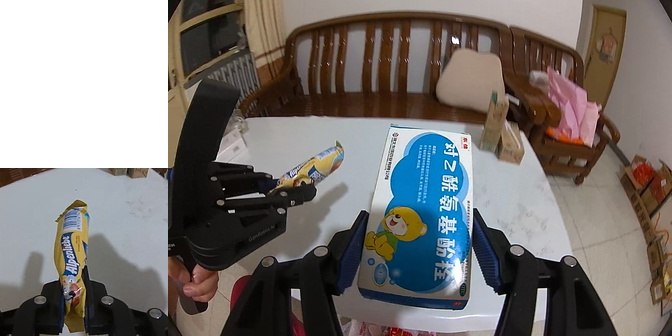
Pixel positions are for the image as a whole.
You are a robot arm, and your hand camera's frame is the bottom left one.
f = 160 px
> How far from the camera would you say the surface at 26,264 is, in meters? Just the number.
0.261
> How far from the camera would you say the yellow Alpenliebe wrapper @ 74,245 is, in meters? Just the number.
0.104
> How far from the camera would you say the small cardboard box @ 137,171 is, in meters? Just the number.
0.376
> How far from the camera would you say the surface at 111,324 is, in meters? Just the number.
0.068
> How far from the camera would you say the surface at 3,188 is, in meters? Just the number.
0.369
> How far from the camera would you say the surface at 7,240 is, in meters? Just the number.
0.284
